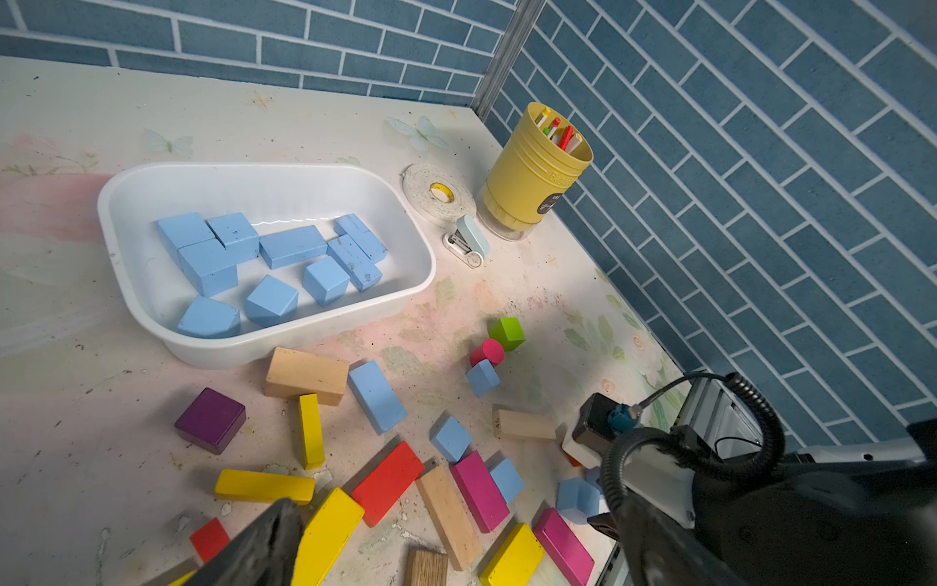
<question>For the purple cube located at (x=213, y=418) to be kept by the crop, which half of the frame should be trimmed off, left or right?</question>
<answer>Right</answer>
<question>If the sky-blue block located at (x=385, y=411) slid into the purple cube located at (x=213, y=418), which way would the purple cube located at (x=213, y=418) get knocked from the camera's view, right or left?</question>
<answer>Left</answer>
